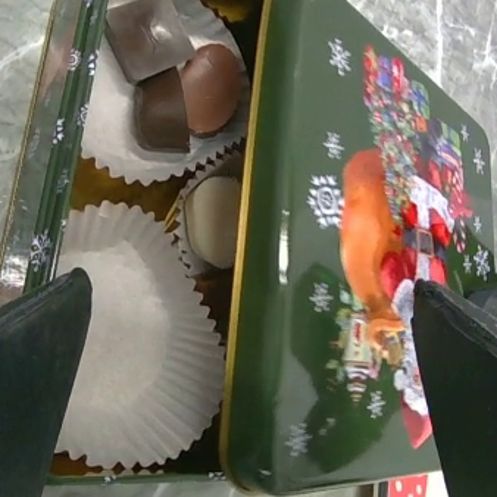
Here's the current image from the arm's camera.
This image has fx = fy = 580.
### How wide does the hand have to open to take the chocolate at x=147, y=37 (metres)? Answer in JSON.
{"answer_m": 0.027}

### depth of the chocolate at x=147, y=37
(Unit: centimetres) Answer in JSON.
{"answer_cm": 20.5}

